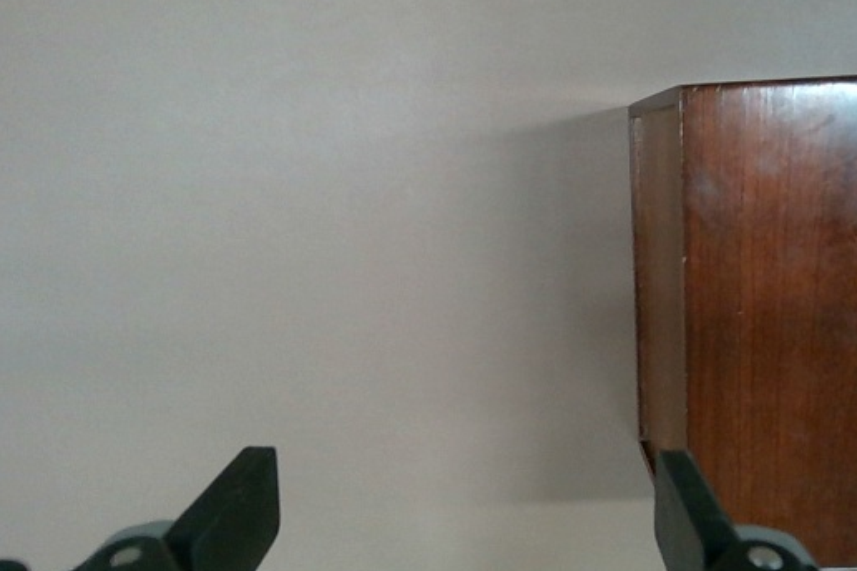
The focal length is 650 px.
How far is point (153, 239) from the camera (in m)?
0.655
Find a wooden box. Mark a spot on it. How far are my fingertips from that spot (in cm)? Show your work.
Where the fingertips would meet: pixel (466, 484), depth ≈ 16.4 cm
Wooden box: pixel (836, 226), depth ≈ 41.9 cm
Forward = object depth - fingertip depth = 41.9 - 16.4 = 25.5 cm
Right of the fingertips ≈ 22.6 cm
Down from the fingertips ≈ -7.2 cm
Straight-line distance = sqrt(forward^2 + right^2 + down^2) = sqrt(25.5^2 + 22.6^2 + (-7.2)^2) = 34.8 cm
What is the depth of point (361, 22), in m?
0.617
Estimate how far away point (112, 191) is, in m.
0.649
